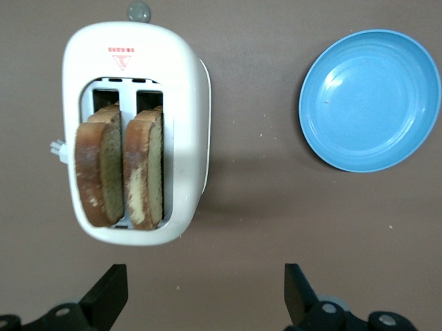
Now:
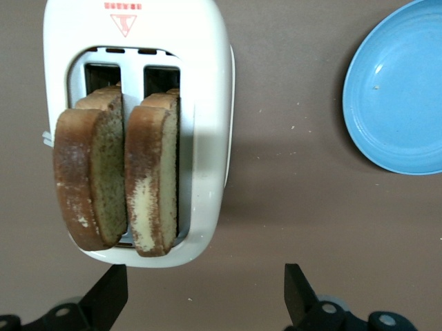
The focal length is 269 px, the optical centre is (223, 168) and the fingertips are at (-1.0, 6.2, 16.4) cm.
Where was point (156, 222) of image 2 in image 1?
[145, 200]
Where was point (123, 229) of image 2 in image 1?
[120, 213]
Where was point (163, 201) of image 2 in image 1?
[150, 186]
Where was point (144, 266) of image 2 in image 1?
[137, 243]
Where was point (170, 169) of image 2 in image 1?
[156, 166]
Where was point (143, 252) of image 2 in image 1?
[136, 225]
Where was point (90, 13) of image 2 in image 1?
[98, 55]
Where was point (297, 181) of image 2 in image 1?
[267, 180]
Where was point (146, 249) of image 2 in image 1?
[138, 222]
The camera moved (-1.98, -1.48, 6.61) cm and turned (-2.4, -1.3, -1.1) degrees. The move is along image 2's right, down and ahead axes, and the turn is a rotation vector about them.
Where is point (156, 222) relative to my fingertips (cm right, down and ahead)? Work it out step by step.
Same point in image 1: (145, 200)
Lens distortion: small
With the camera's turn undone = (145, 200) rotated by (2.4, 1.3, 1.1) degrees = (151, 187)
Parallax in y = 187 - 222 = -35 px
Pixels from centre = 187 - 168 = 19 px
Depth = (focal length * move down - pixels from centre * move ahead) / parallax = (269 * (-1.48) - 19 * 6.61) / (-35) = (-398.12 - 125.59) / (-35) = -523.71 / (-35) = 15.0 cm
Right of the camera = (x - centre x) * depth / focal length = (156 - 223) * 15.0 / 269 = -3.7 cm
Down from the camera = (y - centre y) * depth / focal length = (222 - 168) * 15.0 / 269 = 3.0 cm
From the fingertips = (right, down, depth) - fingertips = (-3.7, 3.0, 15.0) - (-1.0, 6.2, 16.4) = (-2.7, -3.2, -1.4) cm
Between the fingers? no
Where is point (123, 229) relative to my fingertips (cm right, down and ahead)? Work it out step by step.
Same point in image 1: (120, 213)
Lens distortion: small
With the camera's turn undone = (120, 213) rotated by (2.4, 1.3, 1.1) degrees = (127, 199)
Parallax in y = 199 - 229 = -30 px
Pixels from centre = 199 - 168 = 31 px
Depth = (focal length * move down - pixels from centre * move ahead) / parallax = (269 * (-1.48) - 31 * 6.61) / (-30) = (-398.12 - 204.91) / (-30) = -603.03 / (-30) = 20.1 cm
Right of the camera = (x - centre x) * depth / focal length = (123 - 223) * 20.1 / 269 = -7.5 cm
Down from the camera = (y - centre y) * depth / focal length = (229 - 168) * 20.1 / 269 = 4.6 cm
From the fingertips = (right, down, depth) - fingertips = (-7.5, 4.6, 20.1) - (-1.0, 6.2, 16.4) = (-6.5, -1.6, 3.7) cm
Between the fingers? no
